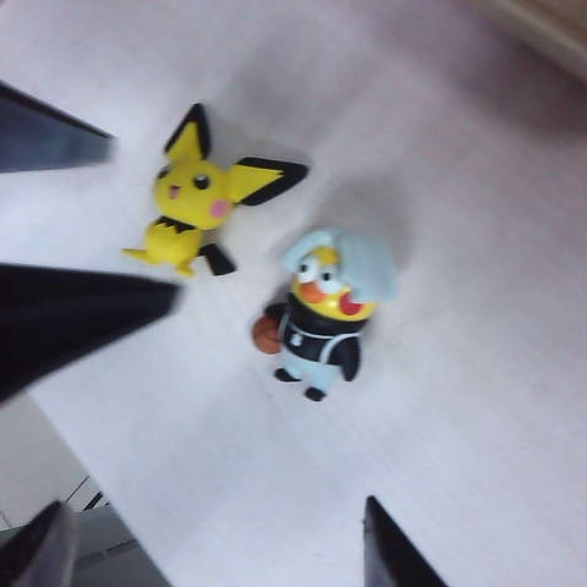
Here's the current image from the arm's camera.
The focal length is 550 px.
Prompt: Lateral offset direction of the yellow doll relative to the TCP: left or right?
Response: left

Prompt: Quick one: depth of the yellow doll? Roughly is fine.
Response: approx. 217 mm

